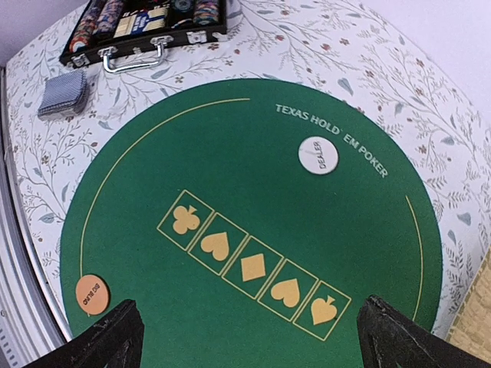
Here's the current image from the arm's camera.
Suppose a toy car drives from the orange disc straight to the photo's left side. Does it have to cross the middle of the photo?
no

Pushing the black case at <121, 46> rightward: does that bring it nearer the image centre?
yes

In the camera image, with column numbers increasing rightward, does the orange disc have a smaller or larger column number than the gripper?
smaller

